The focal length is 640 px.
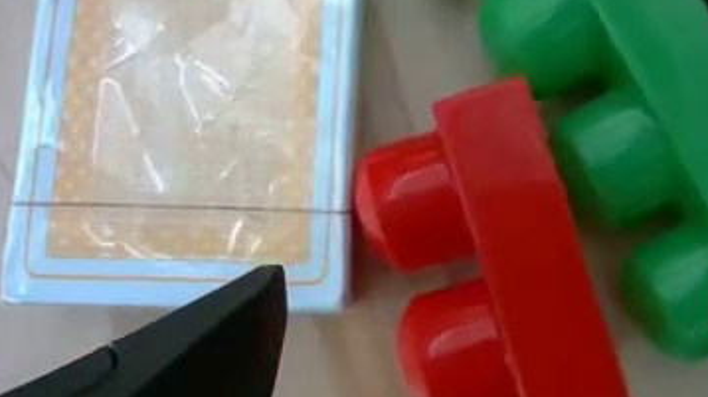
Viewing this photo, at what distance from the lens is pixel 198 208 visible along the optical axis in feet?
0.433

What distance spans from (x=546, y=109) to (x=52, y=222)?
0.106 metres

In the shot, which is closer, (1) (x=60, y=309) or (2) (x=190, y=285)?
(2) (x=190, y=285)

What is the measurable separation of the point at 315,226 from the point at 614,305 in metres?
0.071

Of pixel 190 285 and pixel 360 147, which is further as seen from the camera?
pixel 360 147

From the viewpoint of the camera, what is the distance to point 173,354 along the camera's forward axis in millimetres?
76

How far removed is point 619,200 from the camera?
11.9 centimetres

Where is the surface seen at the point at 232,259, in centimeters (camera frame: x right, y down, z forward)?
(-2.3, 1.2, 13.0)

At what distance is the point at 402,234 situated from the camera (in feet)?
0.409

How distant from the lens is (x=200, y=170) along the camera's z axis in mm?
133

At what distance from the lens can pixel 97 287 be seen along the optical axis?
13.2cm

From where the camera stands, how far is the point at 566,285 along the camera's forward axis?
0.369ft

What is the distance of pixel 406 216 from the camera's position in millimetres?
124

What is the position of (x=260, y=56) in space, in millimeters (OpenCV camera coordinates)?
(-19, -29, 135)

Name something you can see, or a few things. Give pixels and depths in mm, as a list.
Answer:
- red brick [489, 261]: 114 mm
- long green brick [649, 66]: 116 mm
- orange card [184, 83]: 136 mm

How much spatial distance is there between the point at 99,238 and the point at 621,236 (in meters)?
0.111

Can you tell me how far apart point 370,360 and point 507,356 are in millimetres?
40
